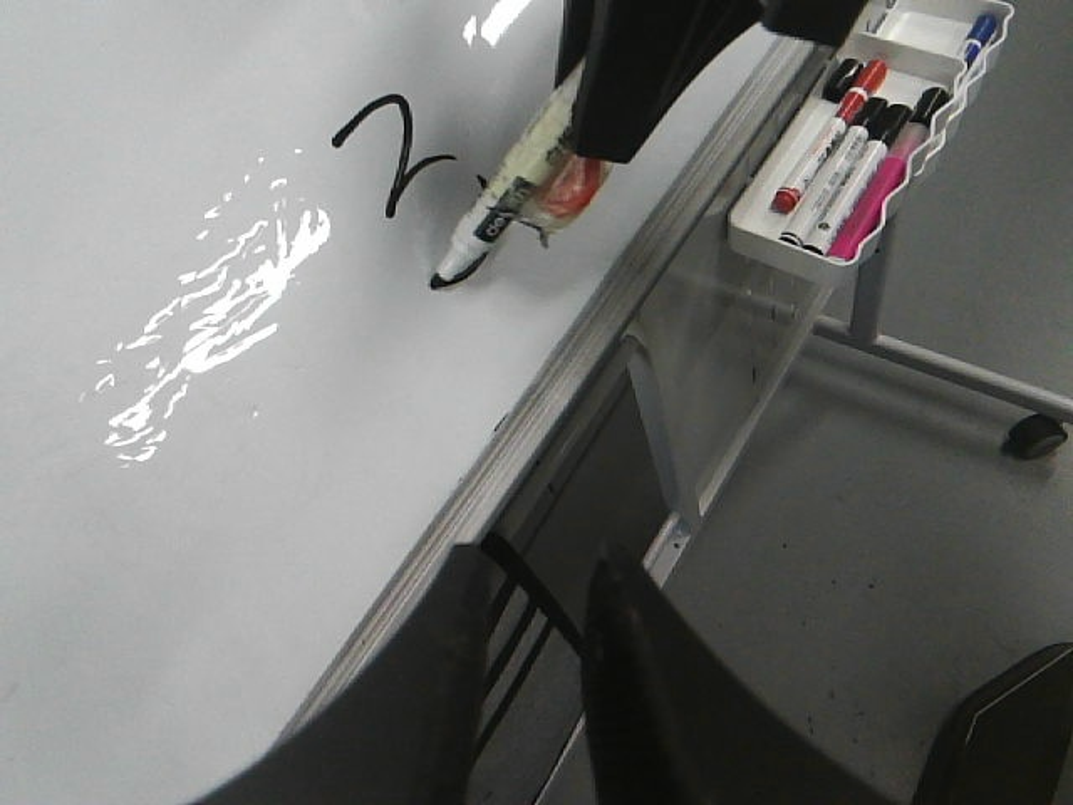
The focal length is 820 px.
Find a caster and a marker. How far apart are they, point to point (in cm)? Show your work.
Caster: at (1036, 435), depth ~ 107.2 cm
Marker: at (865, 83), depth ~ 58.5 cm
Gap in the image plane ~ 50.0 cm
Depth gap = 107.2 - 58.5 = 48.7 cm
Total distance = sqrt(gap in the image plane**2 + depth gap**2) = sqrt(50.0**2 + 48.7**2) = 69.8 cm
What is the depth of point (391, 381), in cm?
29.9
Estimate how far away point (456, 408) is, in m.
0.312
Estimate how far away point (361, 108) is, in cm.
29.5
